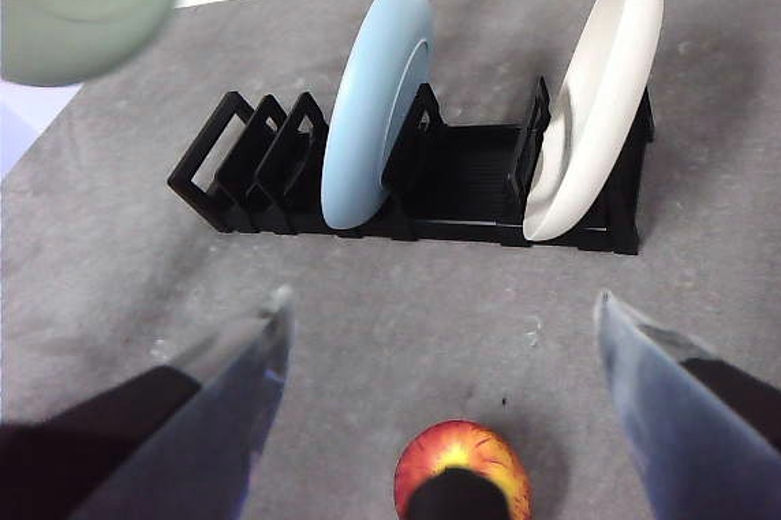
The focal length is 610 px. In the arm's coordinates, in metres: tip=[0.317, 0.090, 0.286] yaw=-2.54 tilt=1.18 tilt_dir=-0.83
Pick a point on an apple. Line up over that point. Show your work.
Apple: at (462, 444)
Where the gripper would land: below the picture
Gap right in the picture: about -0.058 m
Gap up in the picture: about 0.062 m
Picture right, in the arm's axes = (cos(yaw), sin(yaw)) = (cos(-2.54), sin(-2.54)) = (-0.824, -0.566)
Picture up, in the arm's axes = (-sin(yaw), cos(yaw)) = (0.566, -0.824)
Move = gap right * picture right + gap up * picture up = -0.058 * (-0.824, -0.566) + 0.062 * (0.566, -0.824) = (0.083, -0.018) m
Goal = tip + move = (0.317, 0.090) + (0.083, -0.018) = (0.400, 0.072) m
Length of the move = sqrt(0.083^2 + (-0.018)^2) = 0.085 m
Already lined up (within 0.02 m)? 0.085 >= 0.02, so no
